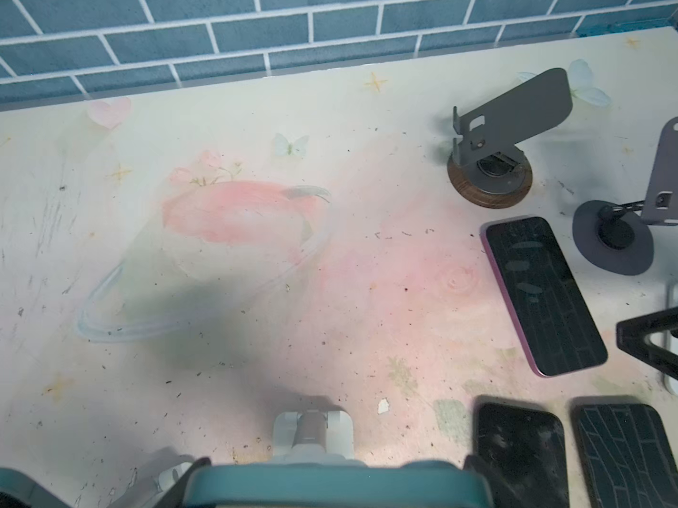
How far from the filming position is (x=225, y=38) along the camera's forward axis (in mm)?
439

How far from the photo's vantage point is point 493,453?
0.251 m

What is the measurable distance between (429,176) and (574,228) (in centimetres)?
16.5

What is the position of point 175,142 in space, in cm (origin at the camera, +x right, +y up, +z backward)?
(-19.8, 12.3, -39.8)

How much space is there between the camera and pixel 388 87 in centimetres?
44.6

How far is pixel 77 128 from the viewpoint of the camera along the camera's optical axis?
0.404 meters

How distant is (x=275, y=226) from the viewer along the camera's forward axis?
350 mm

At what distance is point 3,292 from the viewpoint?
12.26 inches

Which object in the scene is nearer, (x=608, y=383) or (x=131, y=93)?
(x=608, y=383)

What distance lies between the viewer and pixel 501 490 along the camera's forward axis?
0.073 metres

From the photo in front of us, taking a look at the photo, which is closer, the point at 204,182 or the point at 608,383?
the point at 608,383

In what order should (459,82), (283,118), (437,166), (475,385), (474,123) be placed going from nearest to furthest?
(475,385)
(474,123)
(437,166)
(283,118)
(459,82)

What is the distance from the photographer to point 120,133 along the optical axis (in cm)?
40.3

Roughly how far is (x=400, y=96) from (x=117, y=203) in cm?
36.2

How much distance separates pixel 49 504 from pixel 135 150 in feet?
1.209

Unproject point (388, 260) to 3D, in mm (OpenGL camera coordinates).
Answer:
(50, -9, -335)

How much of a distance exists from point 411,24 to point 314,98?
0.174 metres
